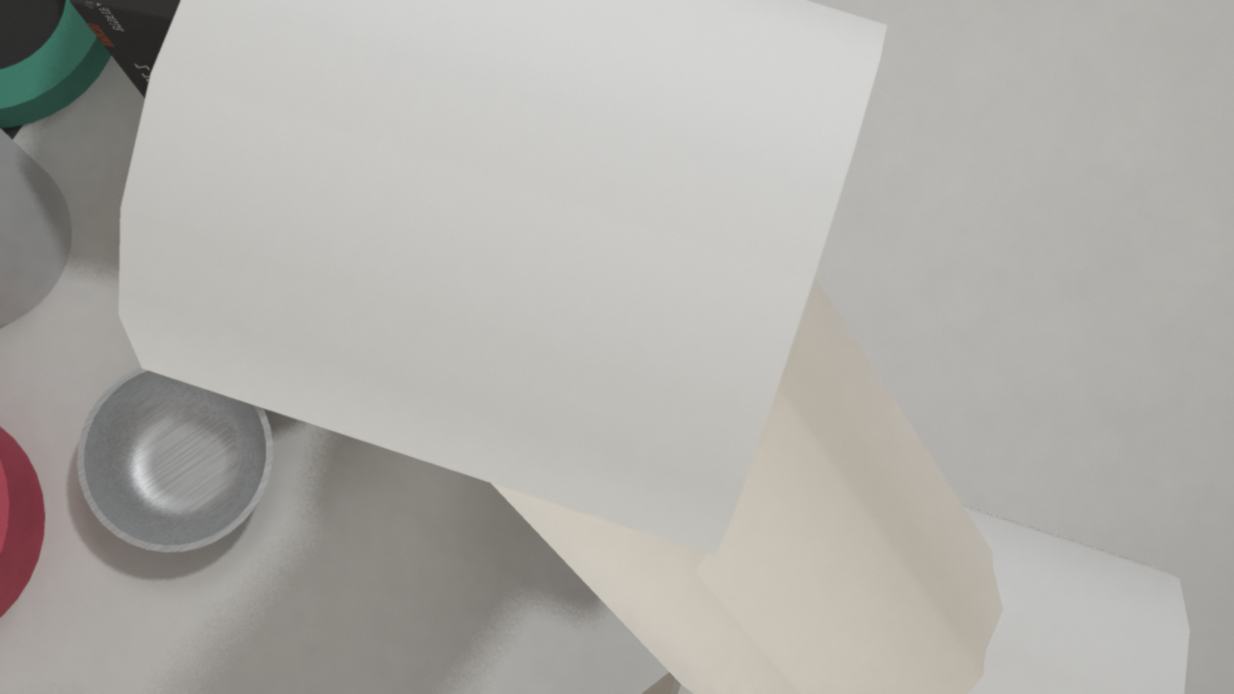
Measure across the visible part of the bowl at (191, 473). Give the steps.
Actual size ≈ 8.3 cm
Opposite edges: (80, 436), (259, 497)
Size in the image = √((259 - 80)² + (497 - 436)²) = 189 px
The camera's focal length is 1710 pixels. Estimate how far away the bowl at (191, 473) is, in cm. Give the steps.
Depth = focal length × actual size / size in the image = 1710 × 8.3 / 189 = 75.1 cm
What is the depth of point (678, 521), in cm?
31.4
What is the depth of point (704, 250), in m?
0.283
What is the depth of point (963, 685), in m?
0.410
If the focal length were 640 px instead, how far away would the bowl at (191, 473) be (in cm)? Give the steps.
Depth = focal length × actual size / size in the image = 640 × 8.3 / 189 = 28.1 cm
